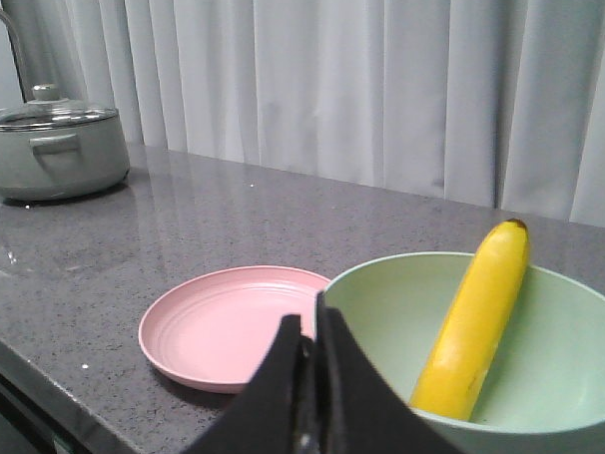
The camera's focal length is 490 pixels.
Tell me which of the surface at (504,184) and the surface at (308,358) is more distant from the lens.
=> the surface at (504,184)
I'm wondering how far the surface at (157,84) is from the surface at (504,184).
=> ~87.7 cm
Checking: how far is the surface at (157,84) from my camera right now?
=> ~123.7 cm
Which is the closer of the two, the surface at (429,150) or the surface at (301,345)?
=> the surface at (301,345)
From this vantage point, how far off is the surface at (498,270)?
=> ~36.1 cm
